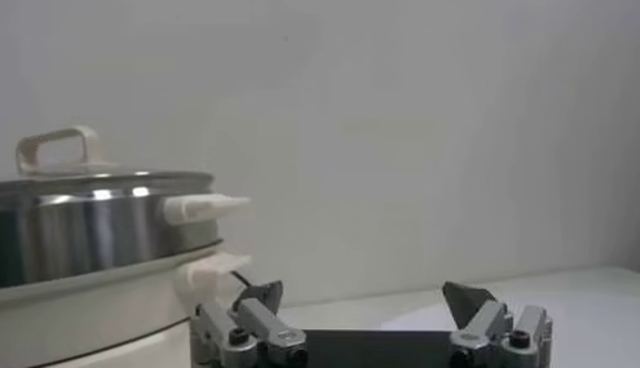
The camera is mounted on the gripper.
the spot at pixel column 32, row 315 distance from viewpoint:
29.5 centimetres
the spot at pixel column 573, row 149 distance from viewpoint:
70.0 centimetres
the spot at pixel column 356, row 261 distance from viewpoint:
70.3 centimetres
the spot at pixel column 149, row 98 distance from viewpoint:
73.3 centimetres
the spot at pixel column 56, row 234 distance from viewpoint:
30.6 centimetres
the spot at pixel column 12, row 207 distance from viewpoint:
29.9 centimetres
